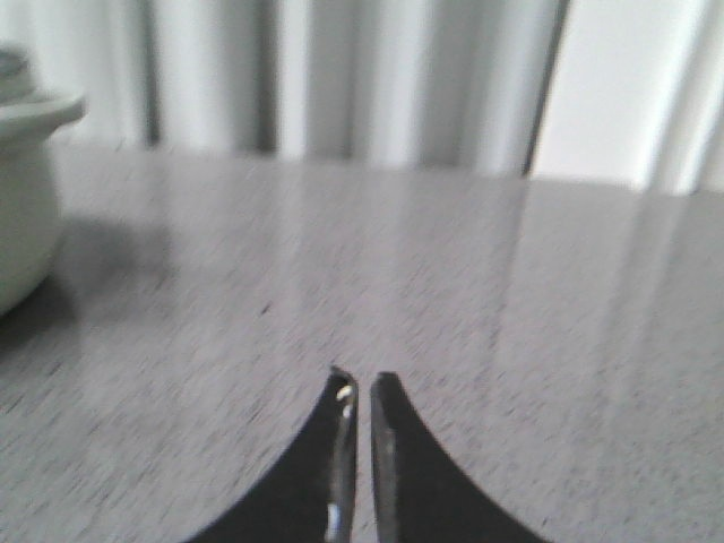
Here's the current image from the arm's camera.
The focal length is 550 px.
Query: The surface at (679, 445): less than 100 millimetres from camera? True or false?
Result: false
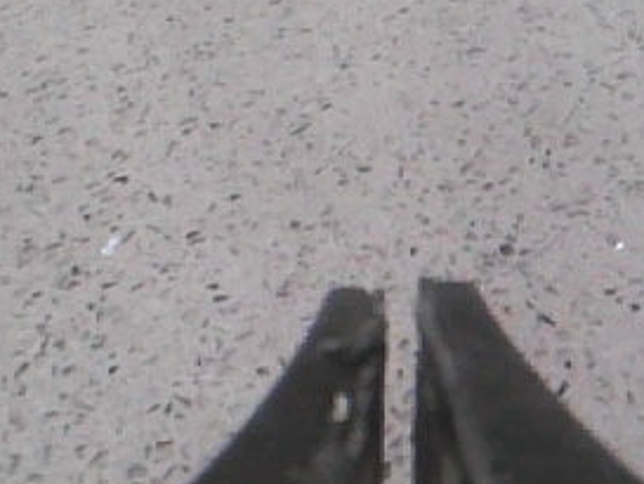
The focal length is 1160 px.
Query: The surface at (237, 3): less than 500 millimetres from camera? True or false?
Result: true
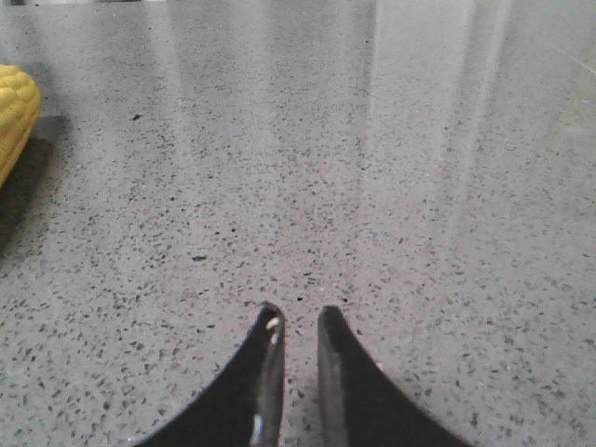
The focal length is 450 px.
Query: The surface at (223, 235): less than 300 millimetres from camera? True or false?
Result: true
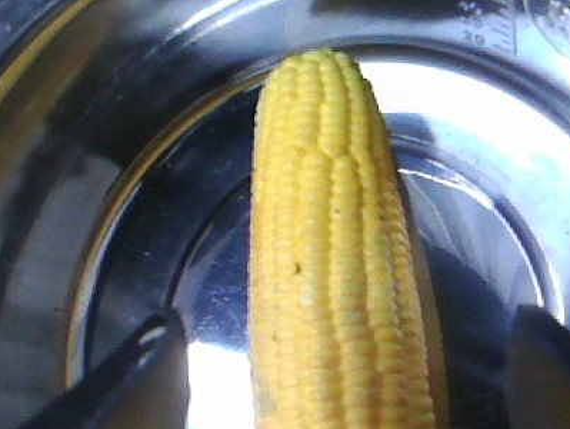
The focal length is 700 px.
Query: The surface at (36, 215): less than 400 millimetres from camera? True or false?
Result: true
